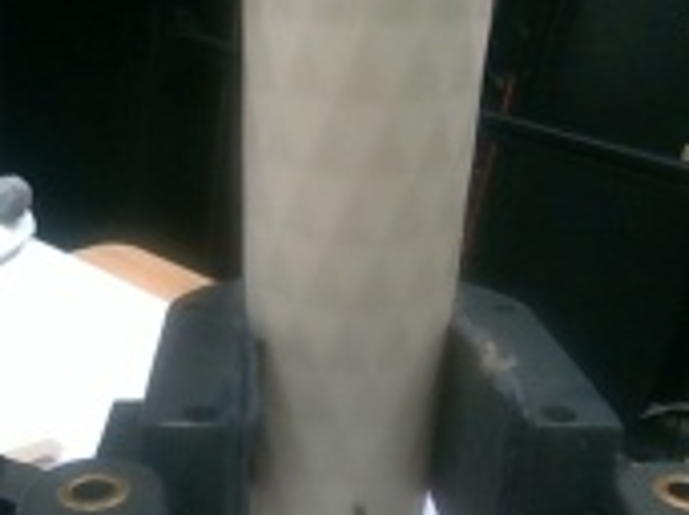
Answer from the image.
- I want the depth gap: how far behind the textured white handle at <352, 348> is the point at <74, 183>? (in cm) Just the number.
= 167
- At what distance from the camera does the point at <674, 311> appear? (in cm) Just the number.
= 177
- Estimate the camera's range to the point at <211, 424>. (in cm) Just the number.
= 7
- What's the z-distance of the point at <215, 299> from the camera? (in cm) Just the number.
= 10
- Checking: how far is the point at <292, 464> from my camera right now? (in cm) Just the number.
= 9
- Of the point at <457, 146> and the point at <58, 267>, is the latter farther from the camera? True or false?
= True
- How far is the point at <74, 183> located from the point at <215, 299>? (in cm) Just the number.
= 175
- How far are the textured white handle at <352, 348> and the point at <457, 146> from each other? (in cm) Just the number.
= 2
